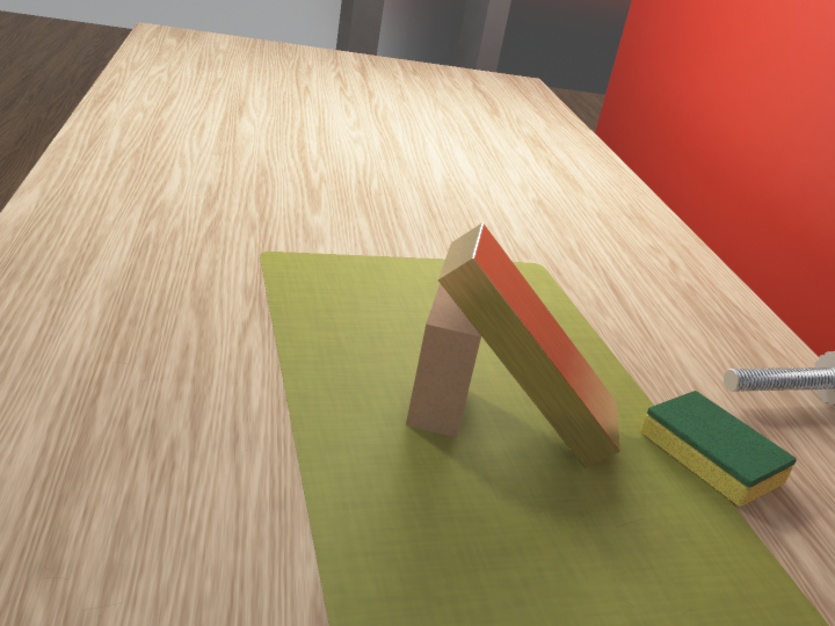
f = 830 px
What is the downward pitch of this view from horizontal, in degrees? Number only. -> 29
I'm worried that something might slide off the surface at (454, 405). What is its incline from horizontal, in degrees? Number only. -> 90
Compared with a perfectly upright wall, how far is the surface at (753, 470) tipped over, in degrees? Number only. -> 90
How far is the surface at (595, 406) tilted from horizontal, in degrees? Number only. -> 43
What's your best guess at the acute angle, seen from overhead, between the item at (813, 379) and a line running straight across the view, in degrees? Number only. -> 15
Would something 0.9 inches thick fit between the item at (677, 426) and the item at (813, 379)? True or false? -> True.
